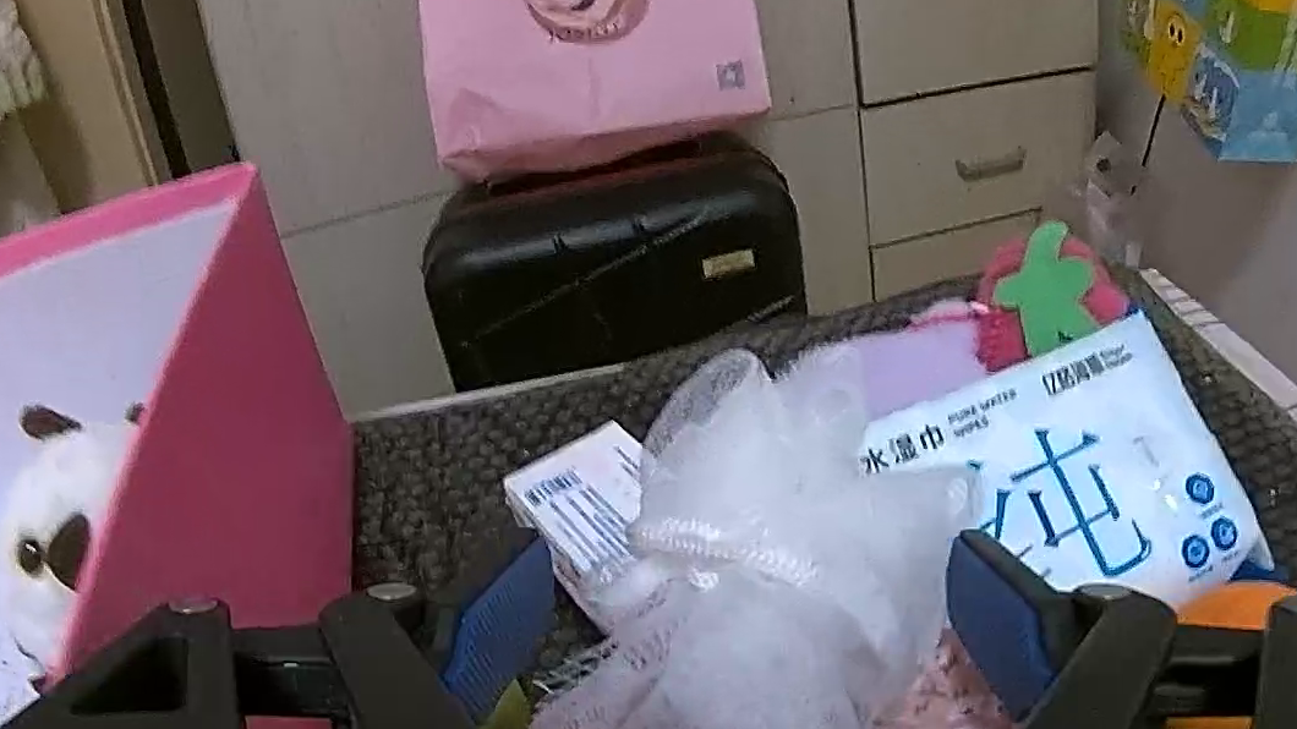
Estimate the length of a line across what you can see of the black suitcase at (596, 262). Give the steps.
Actual span ≈ 34.8 cm
Edge pixels: (427, 299), (797, 220)
Apparent span = √((797 - 427)² + (299 - 220)²) = 378 px
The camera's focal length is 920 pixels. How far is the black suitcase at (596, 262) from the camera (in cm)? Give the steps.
Distance = focal length × actual span / apparent span = 920 × 34.8 / 378 = 84.7 cm
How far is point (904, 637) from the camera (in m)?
0.136
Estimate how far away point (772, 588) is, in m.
0.131
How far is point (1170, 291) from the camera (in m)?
0.361
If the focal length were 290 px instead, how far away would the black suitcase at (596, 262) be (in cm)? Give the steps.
Distance = focal length × actual span / apparent span = 290 × 34.8 / 378 = 26.7 cm
